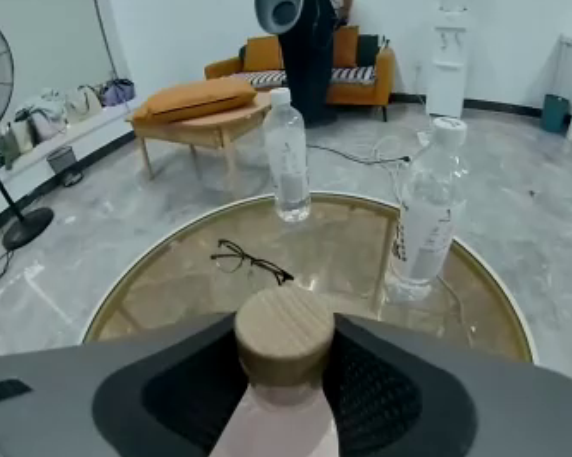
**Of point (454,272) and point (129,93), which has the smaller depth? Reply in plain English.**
Of point (454,272) and point (129,93), the shallower in depth is point (454,272).

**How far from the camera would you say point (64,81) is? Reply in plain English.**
The range from the camera to point (64,81) is 172 centimetres.

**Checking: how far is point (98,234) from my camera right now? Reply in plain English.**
In this image, the depth of point (98,234) is roughly 129 centimetres.

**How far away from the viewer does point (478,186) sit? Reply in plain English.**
In this image, the depth of point (478,186) is roughly 120 centimetres.

